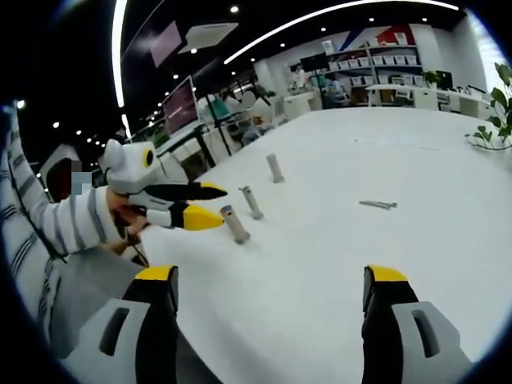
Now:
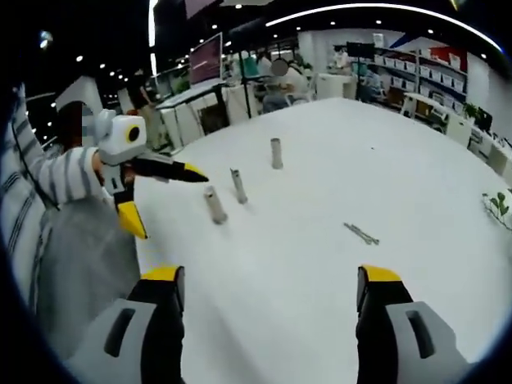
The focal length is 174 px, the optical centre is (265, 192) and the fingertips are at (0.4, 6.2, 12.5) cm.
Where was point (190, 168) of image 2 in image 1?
[206, 185]
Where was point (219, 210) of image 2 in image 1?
[241, 229]
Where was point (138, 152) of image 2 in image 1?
[153, 178]
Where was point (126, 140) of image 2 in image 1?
[144, 164]
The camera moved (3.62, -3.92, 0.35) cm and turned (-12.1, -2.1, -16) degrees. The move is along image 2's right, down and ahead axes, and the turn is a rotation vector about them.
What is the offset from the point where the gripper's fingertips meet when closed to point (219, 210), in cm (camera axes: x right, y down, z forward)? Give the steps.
Match in image 1: (241, 229)
Lens distortion: small
With the camera's turn undone = (241, 229) rotated by (12.1, 2.1, 16) degrees = (244, 185)
Disparity in x = 244 - 219 = 25 px
Pixels from centre = 244 - 265 = -21 px
Depth = (focal length × move right - pixels from centre × move ahead) / disparity = (174 × 3.62 - (-21) × 0.35) / 25 = (629.88 - (-7.35)) / 25 = 637.23 / 25 = 25.5 cm
Right of the camera ≈ -6.9 cm
Down from the camera ≈ 2.7 cm
Offset = (right, down, depth) - fingertips = (-6.9, 2.7, 25.5) - (0.4, 6.2, 12.5) = (-7.3, -3.5, 13.0) cm
Is that point where the fingertips would close? no
